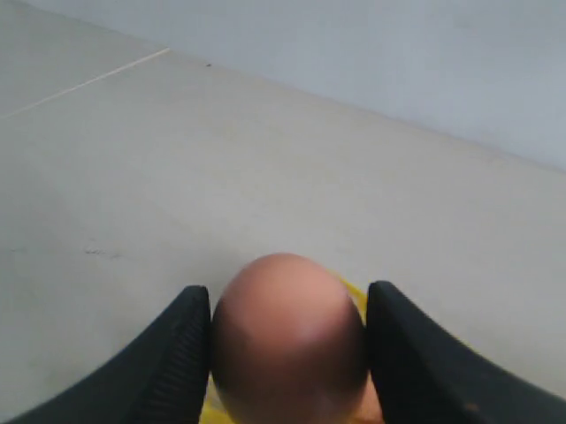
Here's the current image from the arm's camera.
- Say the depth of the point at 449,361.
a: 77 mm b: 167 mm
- a
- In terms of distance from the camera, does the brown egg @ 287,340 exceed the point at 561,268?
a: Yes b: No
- b
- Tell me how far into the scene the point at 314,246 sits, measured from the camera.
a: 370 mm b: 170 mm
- a
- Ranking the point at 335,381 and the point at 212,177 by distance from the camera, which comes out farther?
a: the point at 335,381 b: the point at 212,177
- b
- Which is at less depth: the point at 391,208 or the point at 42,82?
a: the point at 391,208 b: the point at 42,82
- a
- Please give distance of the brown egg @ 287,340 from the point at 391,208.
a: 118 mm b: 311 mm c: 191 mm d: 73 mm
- b
